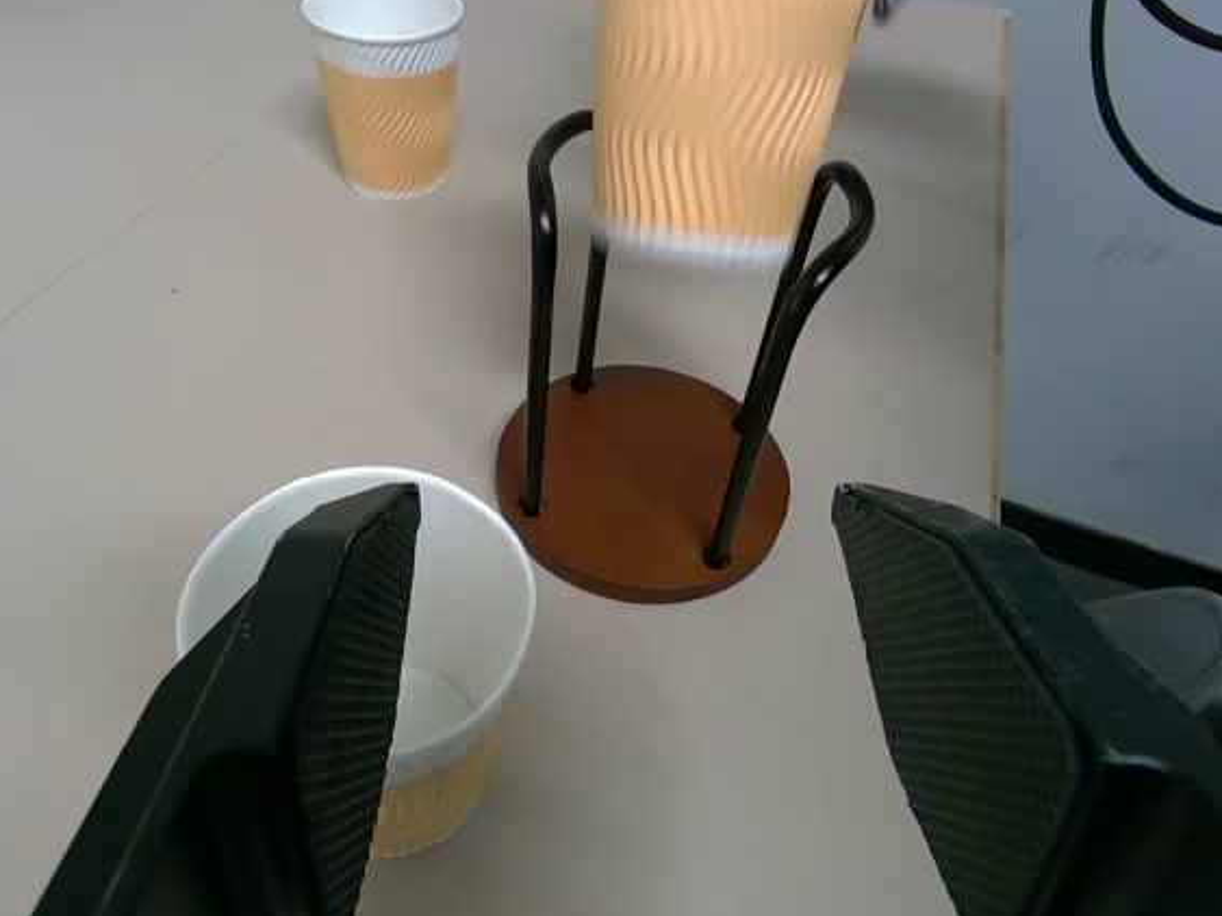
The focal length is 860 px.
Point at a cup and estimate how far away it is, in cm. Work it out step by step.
Location: (346, 9)
Edge pixels: (324, 85), (454, 85)
Apparent span = 454 − 324 = 130 px
Real span ≈ 5.9 cm
Distance from the camera = focal length × real span ÷ apparent span = 860 × 5.9 ÷ 130 = 39.0 cm
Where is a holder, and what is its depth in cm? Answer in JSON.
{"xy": [650, 443], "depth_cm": 31.5}
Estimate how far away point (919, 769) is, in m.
0.083
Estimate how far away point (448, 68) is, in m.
0.386
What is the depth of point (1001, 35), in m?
0.563
